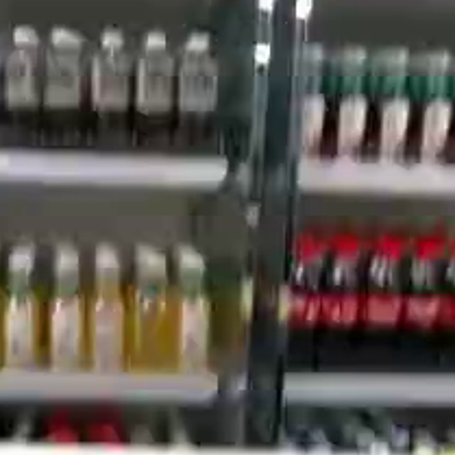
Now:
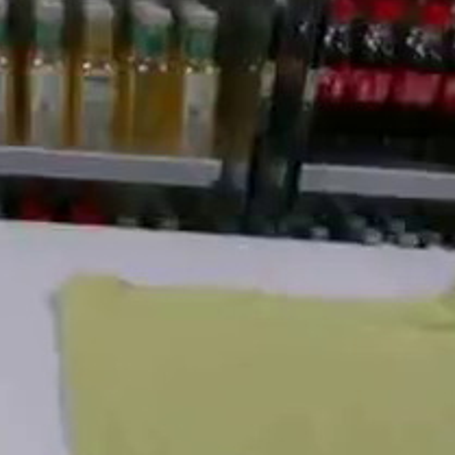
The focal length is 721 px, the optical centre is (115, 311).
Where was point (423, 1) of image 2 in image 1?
[382, 239]
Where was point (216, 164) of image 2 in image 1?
[212, 382]
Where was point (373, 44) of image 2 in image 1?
[337, 276]
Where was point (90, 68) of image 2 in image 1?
[101, 307]
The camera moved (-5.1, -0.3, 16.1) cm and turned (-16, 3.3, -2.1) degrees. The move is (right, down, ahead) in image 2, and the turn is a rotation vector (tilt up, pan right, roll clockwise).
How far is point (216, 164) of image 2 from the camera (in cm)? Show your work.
Match in image 1: (212, 382)
Lens distortion: small
Without the rotation = (212, 382) rotated by (16, -3.3, 2.1) degrees = (172, 182)
Shift in x = 172 - 216 = -44 px
Pixels from centre = 172 - 115 = 57 px
Depth = (focal length * move right - pixels from centre * move ahead) / shift = (721 * (-5.1) - 57 * 16.1) / (-44) = (-3677.1 - 917.7) / (-44) = -4594.8 / (-44) = 104.4 cm
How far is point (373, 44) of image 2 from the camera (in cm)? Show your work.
Match in image 1: (337, 276)
Lens distortion: small
Without the rotation = (337, 276) rotated by (16, -3.3, 2.1) degrees = (307, 76)
Shift in x = 307 - 373 = -66 px
Pixels from centre = 307 - 115 = 192 px
Depth = (focal length * move right - pixels from centre * move ahead) / shift = (721 * (-5.1) - 192 * 16.1) / (-66) = (-3677.1 - 3091.2) / (-66) = -6768.3 / (-66) = 102.5 cm
